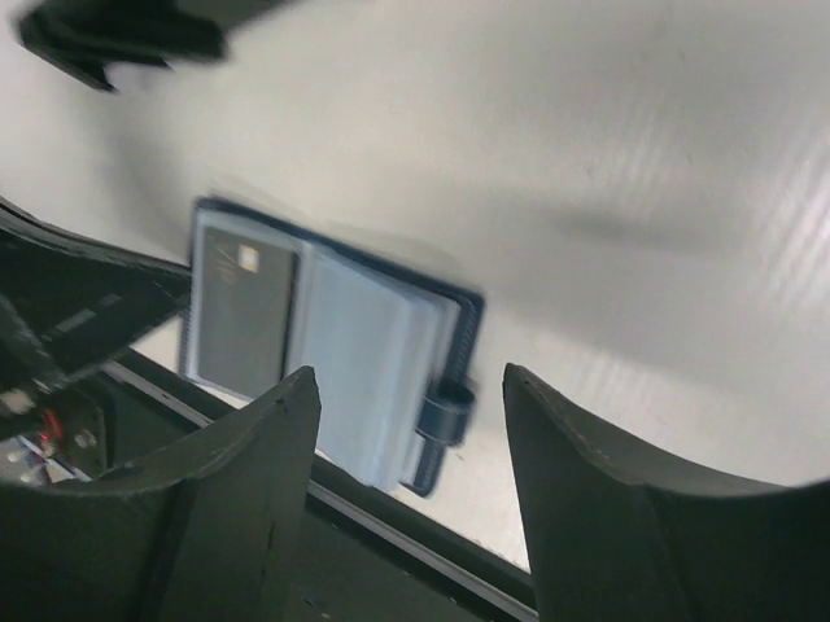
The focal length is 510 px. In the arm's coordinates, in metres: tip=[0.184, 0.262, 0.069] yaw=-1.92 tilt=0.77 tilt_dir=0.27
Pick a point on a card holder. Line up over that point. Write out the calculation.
Card holder: at (396, 407)
Spot straight below the gripper: (487, 317)
Error right in the image: about -0.044 m
Error up in the image: about -0.050 m
Image right, in the arm's axes = (cos(yaw), sin(yaw)) = (cos(-1.92), sin(-1.92)) = (-0.342, -0.940)
Image up, in the arm's axes = (-sin(yaw), cos(yaw)) = (0.940, -0.342)
Move = error right * image right + error up * image up = -0.044 * (-0.342, -0.940) + (-0.050) * (0.940, -0.342) = (-0.032, 0.058) m
New position = tip + move = (0.184, 0.262) + (-0.032, 0.058) = (0.152, 0.320) m
Length of the move = sqrt((-0.032)^2 + 0.058^2) = 0.066 m
Lined up before the move (within 0.02 m)? 0.066 >= 0.02, so no
